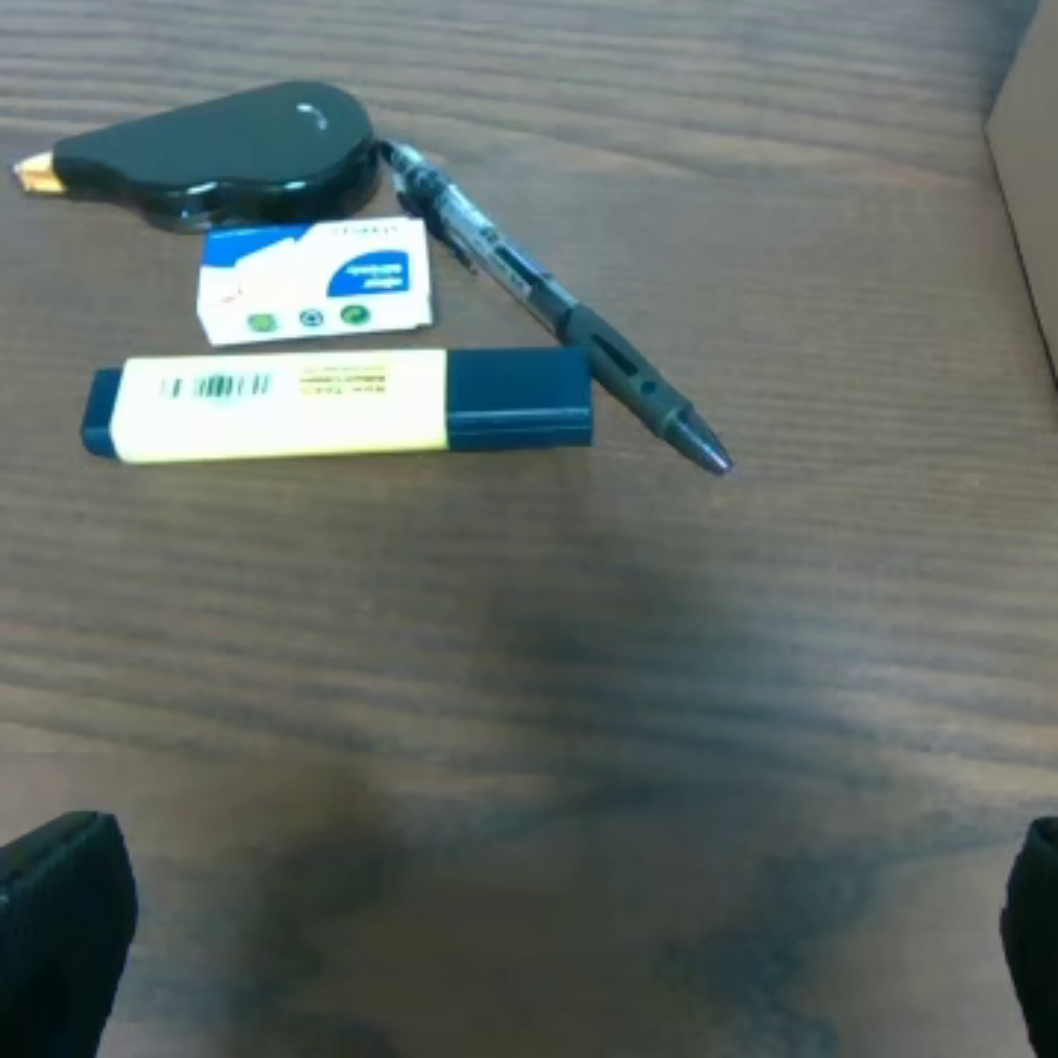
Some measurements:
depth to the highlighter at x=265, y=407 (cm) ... 21
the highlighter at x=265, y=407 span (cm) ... 11
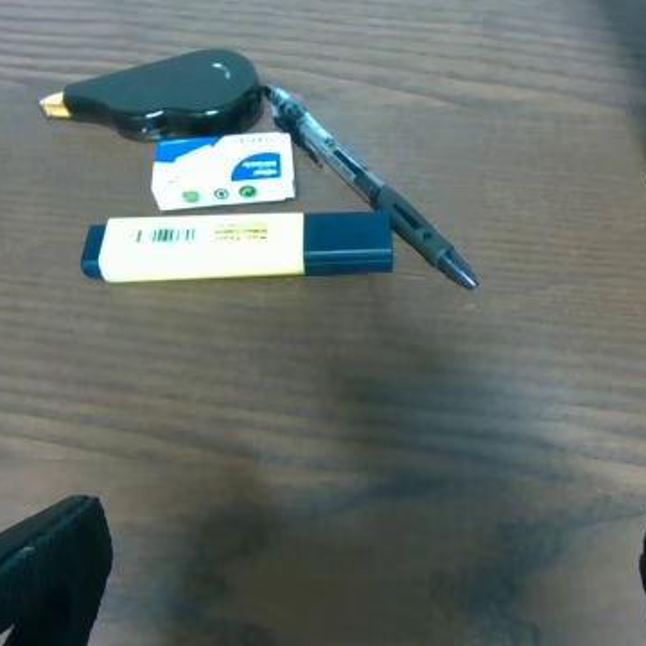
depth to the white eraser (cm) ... 23
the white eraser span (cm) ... 6
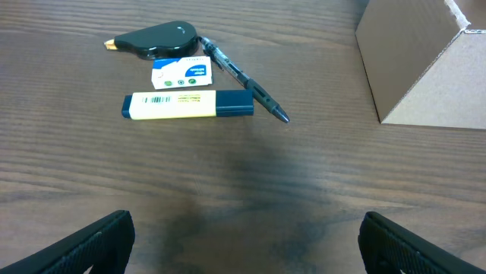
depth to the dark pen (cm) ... 26
